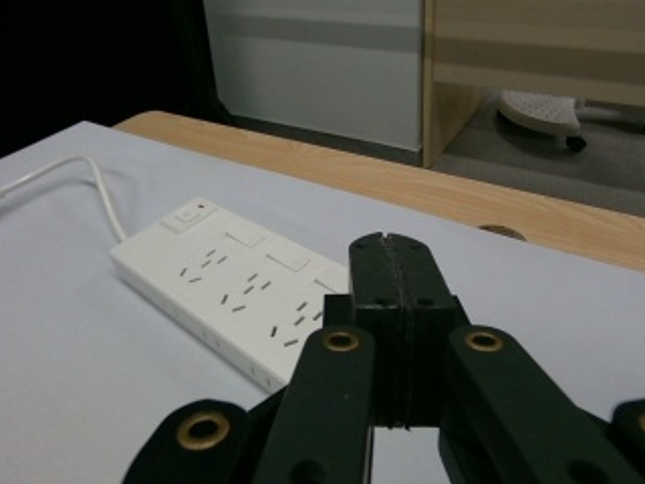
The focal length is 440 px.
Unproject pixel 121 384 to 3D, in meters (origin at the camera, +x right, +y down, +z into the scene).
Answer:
(-0.118, 0.084, 0.265)

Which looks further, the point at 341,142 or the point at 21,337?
the point at 341,142

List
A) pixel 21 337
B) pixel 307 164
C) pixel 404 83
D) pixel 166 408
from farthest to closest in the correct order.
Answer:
pixel 404 83, pixel 307 164, pixel 21 337, pixel 166 408

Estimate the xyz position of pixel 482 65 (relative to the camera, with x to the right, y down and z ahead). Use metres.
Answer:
(0.481, -0.529, 1.283)

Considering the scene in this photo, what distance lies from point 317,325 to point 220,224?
0.129 m

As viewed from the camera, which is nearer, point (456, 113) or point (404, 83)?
point (404, 83)

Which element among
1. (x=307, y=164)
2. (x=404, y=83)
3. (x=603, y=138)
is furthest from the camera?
(x=603, y=138)

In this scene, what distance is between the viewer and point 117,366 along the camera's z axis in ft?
0.905

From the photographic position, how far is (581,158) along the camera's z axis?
1521 mm

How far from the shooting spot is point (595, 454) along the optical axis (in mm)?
47

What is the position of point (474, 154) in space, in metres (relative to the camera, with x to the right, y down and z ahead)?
(0.576, -0.331, 1.625)

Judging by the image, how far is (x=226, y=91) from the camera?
6.205 feet

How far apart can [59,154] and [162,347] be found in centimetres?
37.4

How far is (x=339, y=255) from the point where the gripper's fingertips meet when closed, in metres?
0.220

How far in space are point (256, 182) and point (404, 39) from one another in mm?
1119

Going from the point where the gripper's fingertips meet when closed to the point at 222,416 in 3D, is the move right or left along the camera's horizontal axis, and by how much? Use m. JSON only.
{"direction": "left", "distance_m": 0.028}

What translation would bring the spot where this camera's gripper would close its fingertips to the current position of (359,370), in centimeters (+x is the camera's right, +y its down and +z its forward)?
(-0.9, 1.3, -4.7)

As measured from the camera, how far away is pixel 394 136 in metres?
1.554

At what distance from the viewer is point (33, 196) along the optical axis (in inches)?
18.24

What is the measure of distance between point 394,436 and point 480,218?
224mm

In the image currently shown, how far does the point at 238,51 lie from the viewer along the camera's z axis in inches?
68.21

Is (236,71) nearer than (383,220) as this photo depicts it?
No

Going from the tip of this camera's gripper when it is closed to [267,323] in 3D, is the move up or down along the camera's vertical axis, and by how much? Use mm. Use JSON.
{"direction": "down", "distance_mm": 41}

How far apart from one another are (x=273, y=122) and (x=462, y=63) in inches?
32.54

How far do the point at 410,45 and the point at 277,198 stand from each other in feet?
3.741

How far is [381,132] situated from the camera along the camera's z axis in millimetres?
1571

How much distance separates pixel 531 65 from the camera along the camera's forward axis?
3.981 ft
